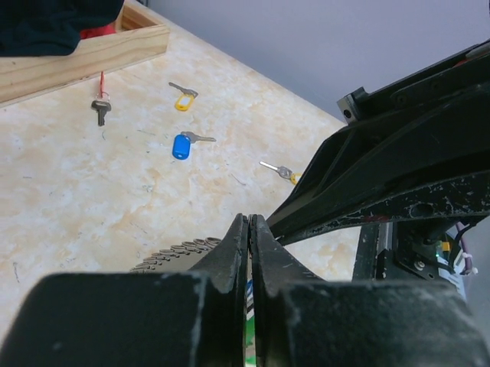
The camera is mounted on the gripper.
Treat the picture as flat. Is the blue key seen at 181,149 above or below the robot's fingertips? In the picture, the blue key seen at 181,149 is above the robot's fingertips.
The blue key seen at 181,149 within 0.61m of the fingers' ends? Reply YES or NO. YES
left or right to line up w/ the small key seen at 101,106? It's left for the small key seen at 101,106.
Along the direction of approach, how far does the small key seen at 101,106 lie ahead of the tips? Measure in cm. 25.9cm forward.
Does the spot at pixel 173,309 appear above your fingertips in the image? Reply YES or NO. NO.
